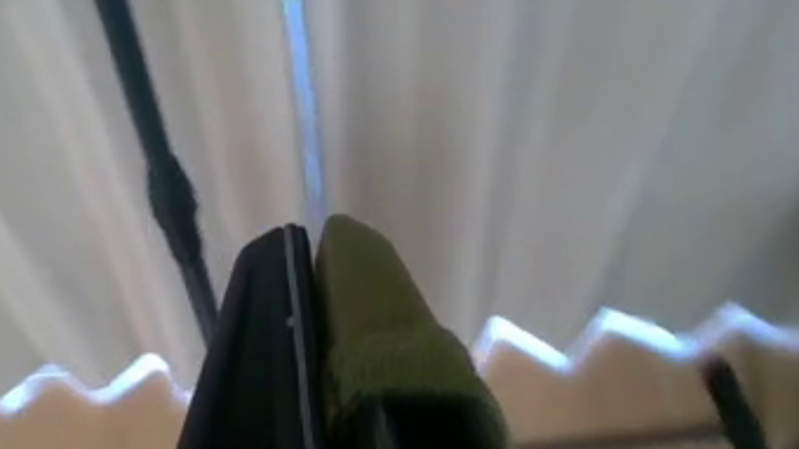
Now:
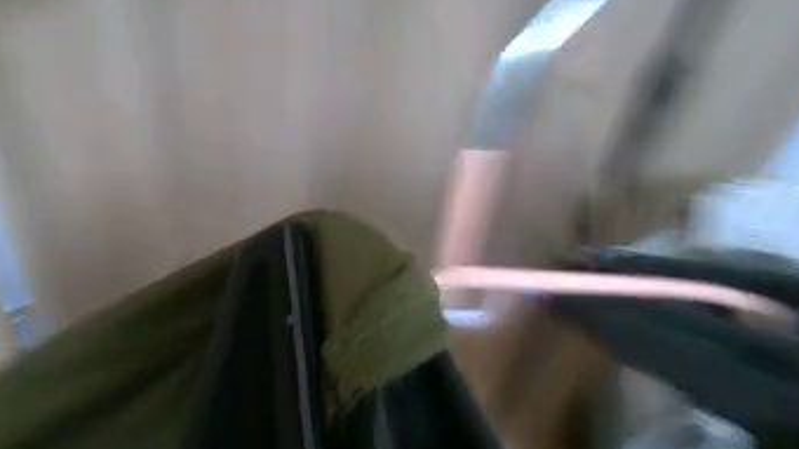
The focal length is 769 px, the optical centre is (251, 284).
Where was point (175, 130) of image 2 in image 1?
[529, 72]
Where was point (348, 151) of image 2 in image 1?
[712, 121]
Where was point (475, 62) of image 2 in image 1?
out of view
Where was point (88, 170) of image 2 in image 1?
[428, 101]
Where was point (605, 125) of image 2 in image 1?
out of view
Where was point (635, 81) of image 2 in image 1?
out of view
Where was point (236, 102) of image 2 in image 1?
[605, 49]
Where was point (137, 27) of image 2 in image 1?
out of view
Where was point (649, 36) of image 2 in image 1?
out of view
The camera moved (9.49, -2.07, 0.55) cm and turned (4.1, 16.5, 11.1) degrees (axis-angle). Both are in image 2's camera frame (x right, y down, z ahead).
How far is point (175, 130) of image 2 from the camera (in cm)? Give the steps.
Match in image 1: (529, 72)
Lens distortion: small
With the camera's turn undone = (529, 72) rotated by (-4.1, -16.5, -11.1) degrees = (258, 114)
Disparity in x = 258 − 175 = 83 px
Pixels from centre = 258 − 251 = 7 px
Depth = (focal length × move right − pixels from centre × move ahead) ÷ disparity = (769 × 9.49 − 7 × 0.55) ÷ 83 = (7297.81 − 3.85) ÷ 83 = 7293.96 ÷ 83 = 87.9 cm
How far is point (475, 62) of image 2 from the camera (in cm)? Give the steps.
Match in image 1: out of view, so can't triangulate
Estimated depth ≈ 93.8 cm
